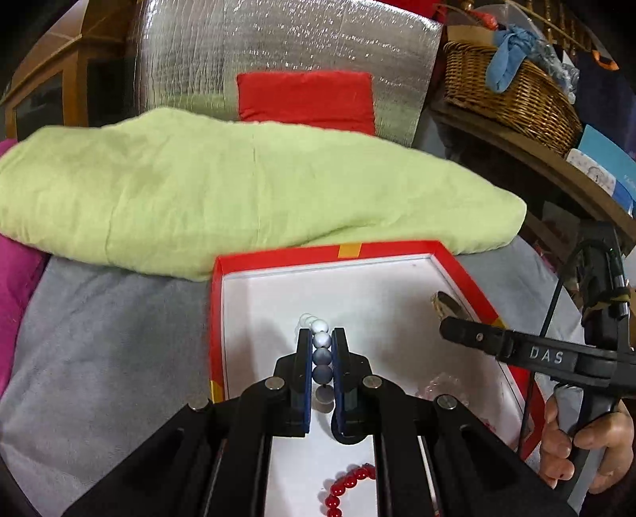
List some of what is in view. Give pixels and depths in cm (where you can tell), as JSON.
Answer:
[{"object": "red cushion", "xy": [306, 99], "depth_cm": 55.7}, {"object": "white bead bracelet", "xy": [320, 338]}, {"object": "quilted silver foil panel", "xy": [286, 47]}]

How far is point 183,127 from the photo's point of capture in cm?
31.1

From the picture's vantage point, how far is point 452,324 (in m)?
0.161

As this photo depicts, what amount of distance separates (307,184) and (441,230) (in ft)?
0.581

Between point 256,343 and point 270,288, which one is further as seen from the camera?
point 270,288

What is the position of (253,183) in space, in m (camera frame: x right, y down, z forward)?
(-0.064, -0.089, 0.223)

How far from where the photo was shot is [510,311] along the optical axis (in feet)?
0.836

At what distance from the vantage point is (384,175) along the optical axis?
0.293 metres

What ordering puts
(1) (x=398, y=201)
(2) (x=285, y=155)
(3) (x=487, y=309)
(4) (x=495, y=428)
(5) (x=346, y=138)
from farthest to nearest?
(5) (x=346, y=138), (1) (x=398, y=201), (2) (x=285, y=155), (3) (x=487, y=309), (4) (x=495, y=428)

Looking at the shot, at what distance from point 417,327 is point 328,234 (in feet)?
0.428

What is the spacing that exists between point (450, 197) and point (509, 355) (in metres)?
0.273

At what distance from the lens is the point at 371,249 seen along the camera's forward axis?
262mm

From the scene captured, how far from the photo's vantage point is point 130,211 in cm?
16.2

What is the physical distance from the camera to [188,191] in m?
0.194

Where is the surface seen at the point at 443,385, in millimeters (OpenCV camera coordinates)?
(106, 96, 170)

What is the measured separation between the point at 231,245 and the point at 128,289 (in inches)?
5.00

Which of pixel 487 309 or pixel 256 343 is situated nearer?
pixel 256 343

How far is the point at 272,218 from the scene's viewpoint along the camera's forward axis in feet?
0.734
